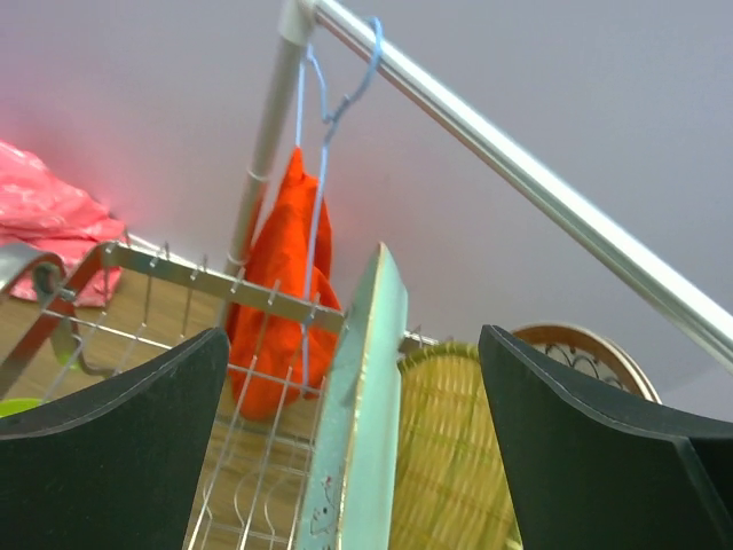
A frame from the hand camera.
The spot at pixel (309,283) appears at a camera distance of 45cm.
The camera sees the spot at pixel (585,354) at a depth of 26cm.
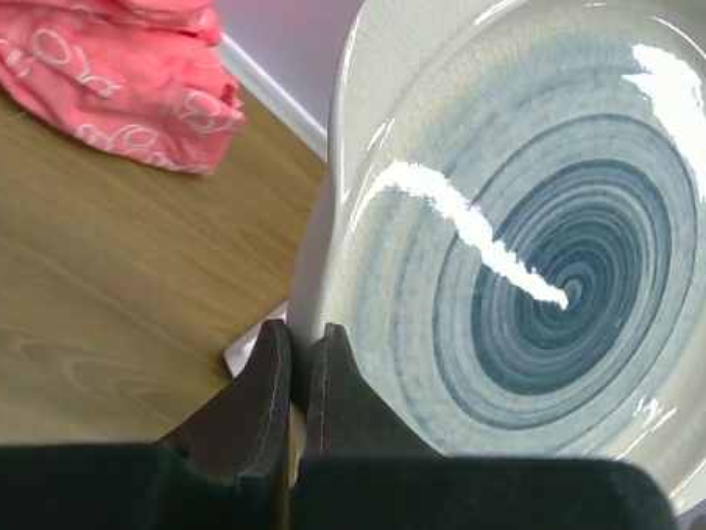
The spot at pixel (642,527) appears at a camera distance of 3cm.
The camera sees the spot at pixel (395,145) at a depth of 14cm.
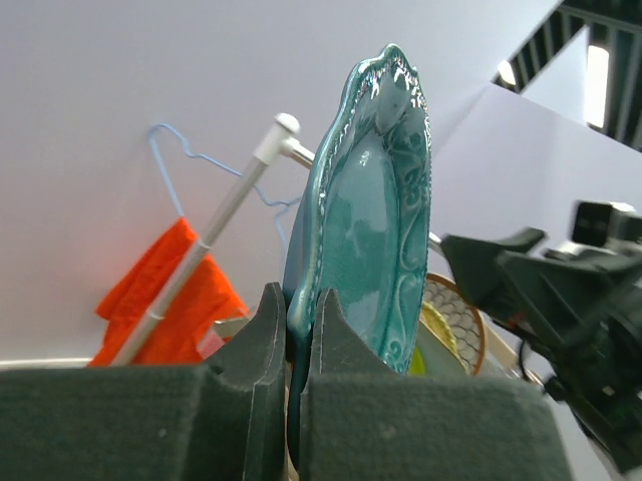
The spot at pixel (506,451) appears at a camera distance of 3cm.
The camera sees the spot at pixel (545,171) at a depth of 89cm.
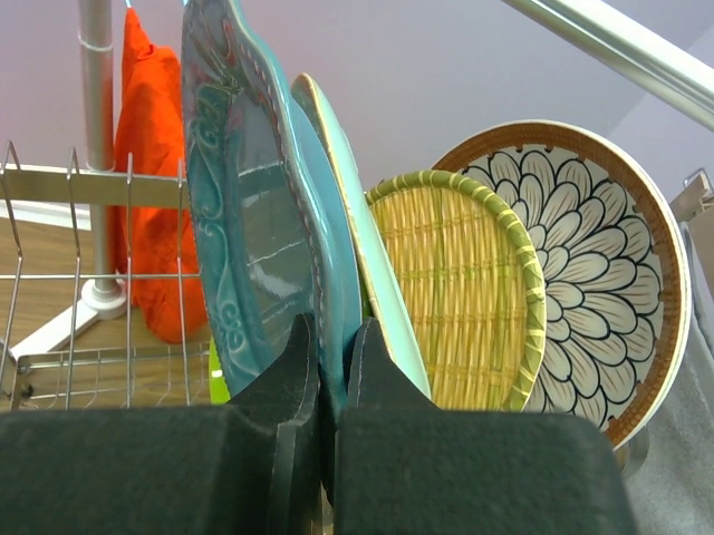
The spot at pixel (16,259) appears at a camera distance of 59cm.
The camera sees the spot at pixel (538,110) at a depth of 62cm.
